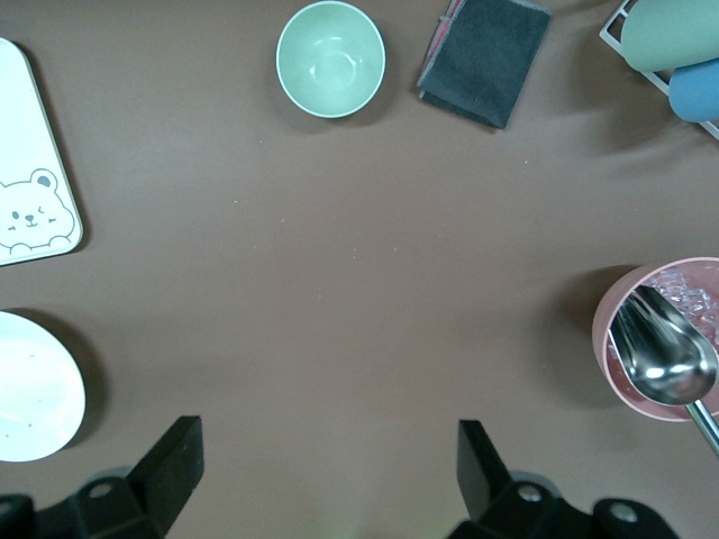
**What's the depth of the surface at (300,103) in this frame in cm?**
49.7 cm.

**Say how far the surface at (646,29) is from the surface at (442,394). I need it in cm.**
48.6 cm.

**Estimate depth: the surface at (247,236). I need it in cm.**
57.4 cm.

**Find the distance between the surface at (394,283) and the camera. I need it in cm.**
58.2 cm.

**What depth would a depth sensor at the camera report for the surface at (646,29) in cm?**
43.3 cm.

